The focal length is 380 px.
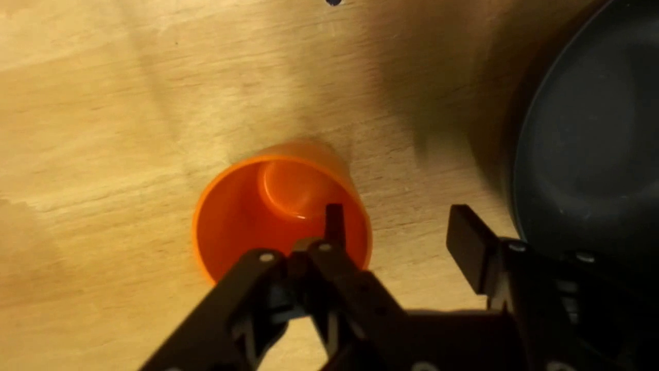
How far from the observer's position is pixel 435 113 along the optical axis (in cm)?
22.3

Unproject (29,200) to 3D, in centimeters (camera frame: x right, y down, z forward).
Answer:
(-20.0, 0.9, 25.2)

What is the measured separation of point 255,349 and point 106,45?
20.1cm

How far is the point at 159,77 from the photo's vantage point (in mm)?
222

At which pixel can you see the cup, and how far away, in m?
[231,222], 0.202 m

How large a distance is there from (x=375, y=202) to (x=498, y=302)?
0.443 feet

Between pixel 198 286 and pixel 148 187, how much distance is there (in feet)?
0.257

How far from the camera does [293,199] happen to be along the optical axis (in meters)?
0.241

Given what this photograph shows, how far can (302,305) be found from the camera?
0.388ft

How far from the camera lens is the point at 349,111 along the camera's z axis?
22.4 cm

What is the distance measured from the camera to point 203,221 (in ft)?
0.568

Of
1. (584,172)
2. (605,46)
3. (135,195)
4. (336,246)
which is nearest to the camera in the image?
(336,246)

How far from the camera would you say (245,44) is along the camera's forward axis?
21.4 cm

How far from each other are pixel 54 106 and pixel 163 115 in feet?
0.220

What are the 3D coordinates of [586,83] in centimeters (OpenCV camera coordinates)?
(14.3, -5.7, 21.0)

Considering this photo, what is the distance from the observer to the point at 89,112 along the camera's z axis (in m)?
0.231

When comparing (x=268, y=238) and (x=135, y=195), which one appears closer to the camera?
(x=268, y=238)

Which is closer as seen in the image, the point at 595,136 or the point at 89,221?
the point at 595,136
